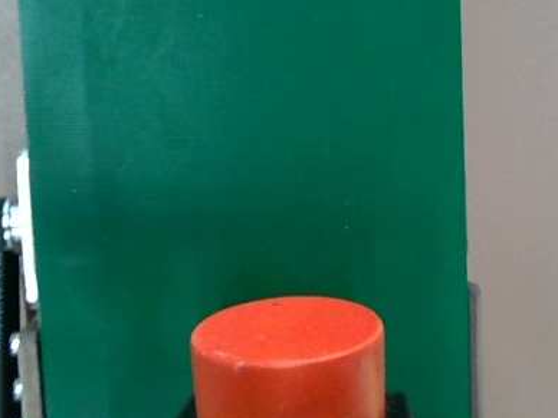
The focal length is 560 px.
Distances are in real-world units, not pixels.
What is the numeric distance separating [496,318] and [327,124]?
16.5cm

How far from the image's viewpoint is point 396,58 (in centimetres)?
19.7

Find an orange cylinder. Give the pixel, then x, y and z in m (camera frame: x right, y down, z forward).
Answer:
[286,385], at (0.002, 0.036, 0.114)

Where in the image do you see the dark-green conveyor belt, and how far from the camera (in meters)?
[229,76], 0.188 meters

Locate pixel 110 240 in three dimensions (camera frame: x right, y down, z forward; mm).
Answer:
(-53, 10, 183)

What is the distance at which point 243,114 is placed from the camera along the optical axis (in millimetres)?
189

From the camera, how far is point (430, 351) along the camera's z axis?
0.674ft

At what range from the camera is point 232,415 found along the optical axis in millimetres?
119

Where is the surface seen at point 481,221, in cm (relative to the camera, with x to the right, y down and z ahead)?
(10.7, 0.7, 28.7)

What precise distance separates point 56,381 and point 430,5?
0.180 metres

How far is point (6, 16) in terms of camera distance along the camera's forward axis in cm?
24.1

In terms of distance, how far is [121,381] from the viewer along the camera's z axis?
186 mm

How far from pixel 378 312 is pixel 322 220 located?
0.040 meters

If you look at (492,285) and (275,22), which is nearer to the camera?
(275,22)

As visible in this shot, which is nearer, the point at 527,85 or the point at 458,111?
the point at 458,111

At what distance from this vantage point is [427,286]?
0.667ft

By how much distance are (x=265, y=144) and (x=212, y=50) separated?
3.5cm

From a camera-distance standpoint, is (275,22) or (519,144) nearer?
(275,22)

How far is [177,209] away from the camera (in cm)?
18.7
